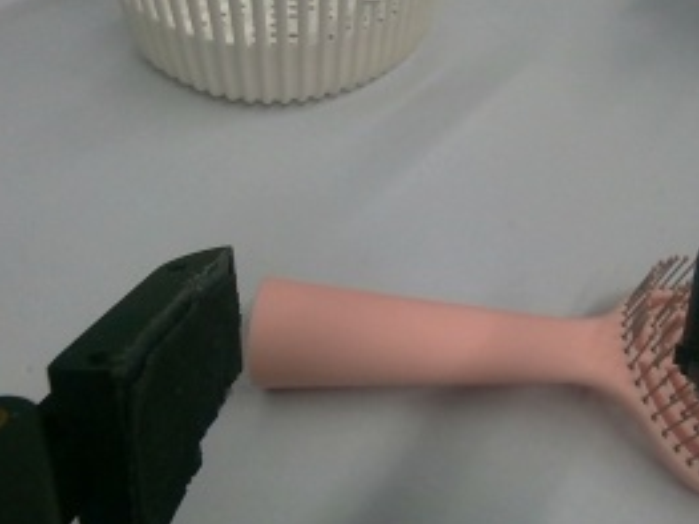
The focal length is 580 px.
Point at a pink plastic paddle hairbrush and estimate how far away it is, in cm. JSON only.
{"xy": [336, 339], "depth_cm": 15.6}
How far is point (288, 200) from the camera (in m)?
0.216
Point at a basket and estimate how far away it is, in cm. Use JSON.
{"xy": [277, 9], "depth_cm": 20.6}
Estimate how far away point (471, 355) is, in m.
0.161
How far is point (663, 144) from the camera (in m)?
0.267
